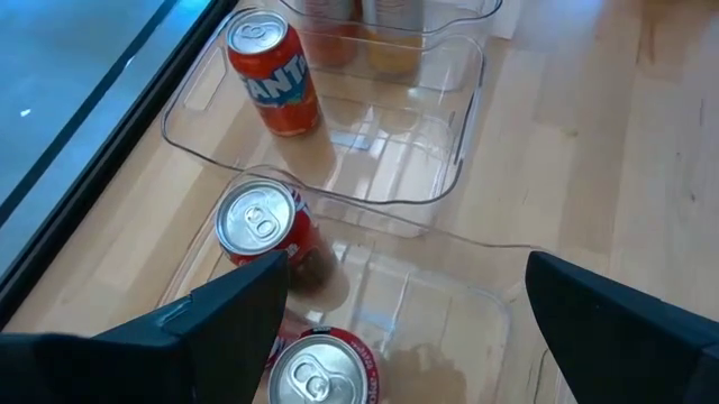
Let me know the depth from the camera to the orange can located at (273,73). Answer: 0.318 m
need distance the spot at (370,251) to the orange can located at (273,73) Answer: 0.185 m
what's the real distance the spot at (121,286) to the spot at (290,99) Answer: 0.252 m
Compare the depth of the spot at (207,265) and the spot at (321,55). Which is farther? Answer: the spot at (321,55)
